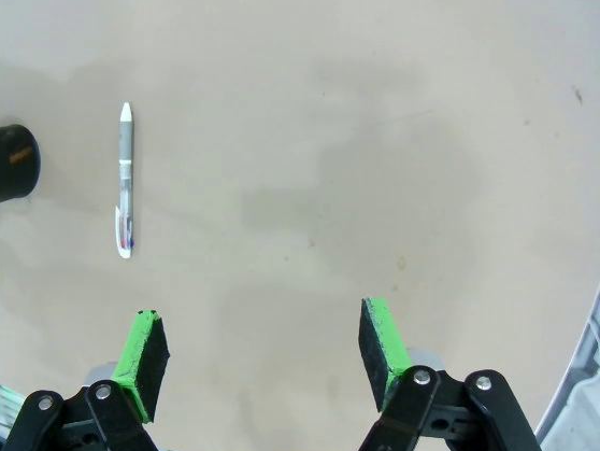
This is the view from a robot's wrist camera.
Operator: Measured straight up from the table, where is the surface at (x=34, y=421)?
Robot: 26.4 centimetres
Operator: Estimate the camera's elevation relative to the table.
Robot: 31.7 centimetres
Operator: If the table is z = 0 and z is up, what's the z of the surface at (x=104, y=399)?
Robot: 25.1 centimetres
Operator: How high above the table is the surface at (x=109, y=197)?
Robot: 0.0 centimetres
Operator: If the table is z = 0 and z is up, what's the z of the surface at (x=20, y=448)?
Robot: 27.4 centimetres
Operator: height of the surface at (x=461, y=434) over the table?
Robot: 23.9 centimetres
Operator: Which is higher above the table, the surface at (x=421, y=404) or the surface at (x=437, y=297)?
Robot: the surface at (x=421, y=404)
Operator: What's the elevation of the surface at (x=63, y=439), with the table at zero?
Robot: 26.1 centimetres
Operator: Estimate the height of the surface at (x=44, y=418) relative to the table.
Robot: 26.2 centimetres
